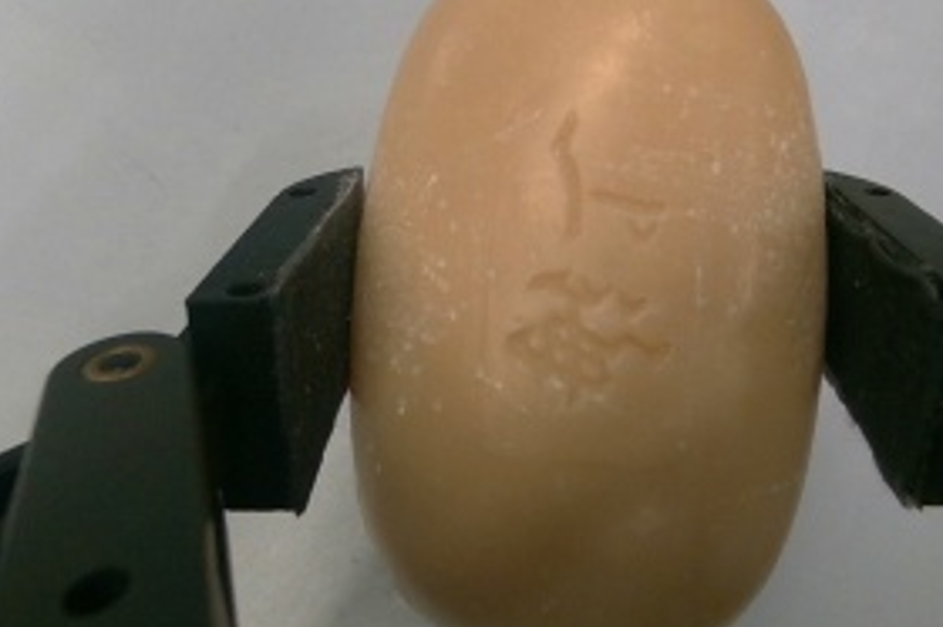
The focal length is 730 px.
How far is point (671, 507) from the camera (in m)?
0.081
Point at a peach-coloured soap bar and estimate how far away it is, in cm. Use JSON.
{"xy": [587, 352], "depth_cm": 7.9}
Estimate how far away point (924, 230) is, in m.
0.086
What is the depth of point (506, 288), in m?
0.081
